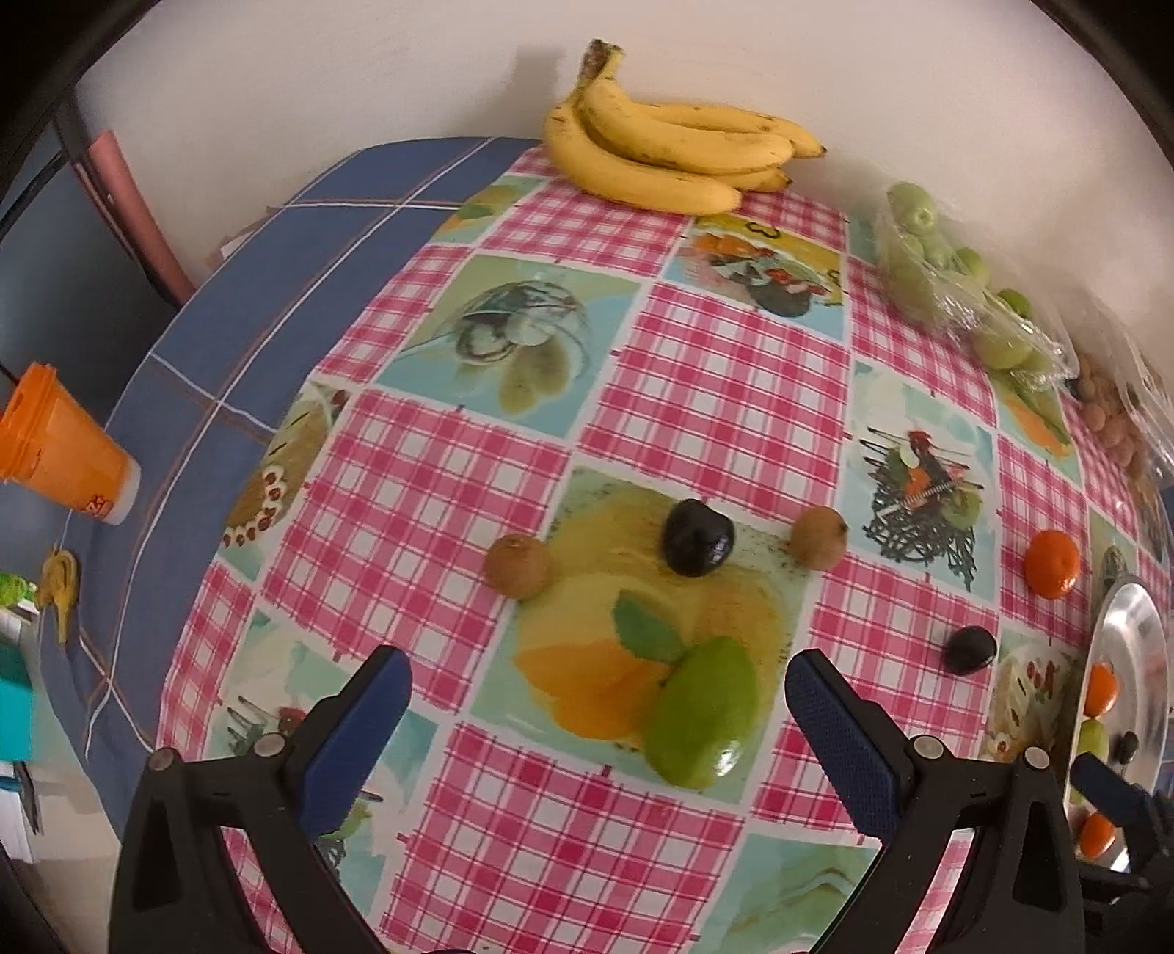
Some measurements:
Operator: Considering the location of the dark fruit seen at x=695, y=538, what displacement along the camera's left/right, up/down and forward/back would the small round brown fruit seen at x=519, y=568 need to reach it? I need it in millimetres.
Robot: Right by 65 mm, up by 11 mm and forward by 3 mm.
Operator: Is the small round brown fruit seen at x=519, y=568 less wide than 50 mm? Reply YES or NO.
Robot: YES.
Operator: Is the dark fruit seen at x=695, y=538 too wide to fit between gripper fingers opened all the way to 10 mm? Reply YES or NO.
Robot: YES.
